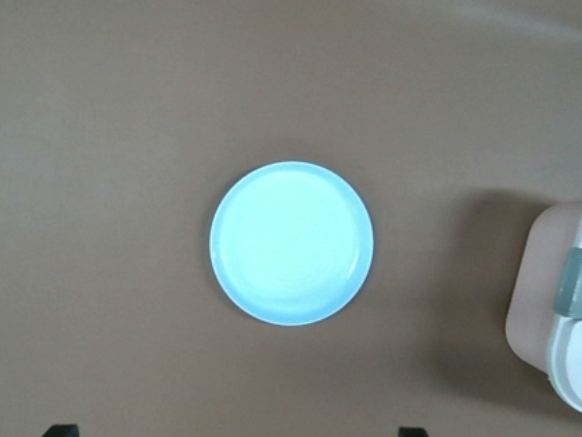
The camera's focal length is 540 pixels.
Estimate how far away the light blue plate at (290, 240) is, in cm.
62.0
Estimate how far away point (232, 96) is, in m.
0.62
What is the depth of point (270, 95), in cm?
62.0
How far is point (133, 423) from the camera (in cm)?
62.6
